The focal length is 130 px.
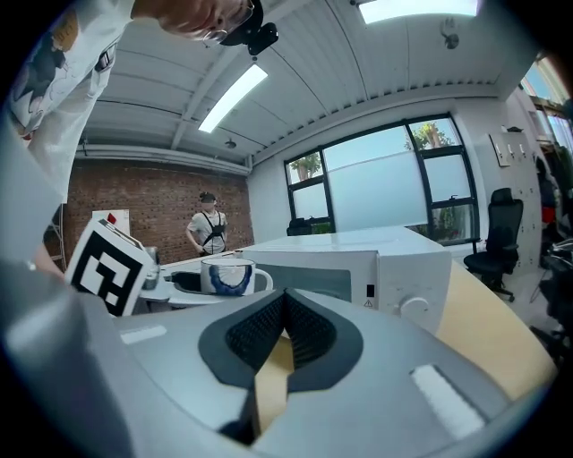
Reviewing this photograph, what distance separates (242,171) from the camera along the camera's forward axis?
3.11 metres

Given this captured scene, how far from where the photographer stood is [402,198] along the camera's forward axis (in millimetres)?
1763

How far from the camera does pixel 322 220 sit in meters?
2.64

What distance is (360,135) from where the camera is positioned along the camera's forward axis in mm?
2030

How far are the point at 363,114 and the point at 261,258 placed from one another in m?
2.69

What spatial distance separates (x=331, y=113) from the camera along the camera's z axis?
6.293ft

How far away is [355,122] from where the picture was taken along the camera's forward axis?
185.2 cm

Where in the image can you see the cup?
[228,275]

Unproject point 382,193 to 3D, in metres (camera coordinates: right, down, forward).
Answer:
(1.591, -0.552, 1.953)

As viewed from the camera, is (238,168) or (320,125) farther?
(238,168)

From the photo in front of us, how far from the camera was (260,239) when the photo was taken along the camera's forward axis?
344.2cm

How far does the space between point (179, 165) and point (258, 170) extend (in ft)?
5.96

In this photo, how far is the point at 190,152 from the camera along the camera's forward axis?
2.32 metres

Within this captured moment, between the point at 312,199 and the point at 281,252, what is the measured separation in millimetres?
2620

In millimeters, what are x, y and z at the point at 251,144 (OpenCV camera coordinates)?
(-786, -1792, 2629)

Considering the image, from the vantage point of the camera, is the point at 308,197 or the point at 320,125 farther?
the point at 308,197

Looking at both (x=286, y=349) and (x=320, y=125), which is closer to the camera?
(x=286, y=349)

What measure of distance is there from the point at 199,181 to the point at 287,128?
6.940ft
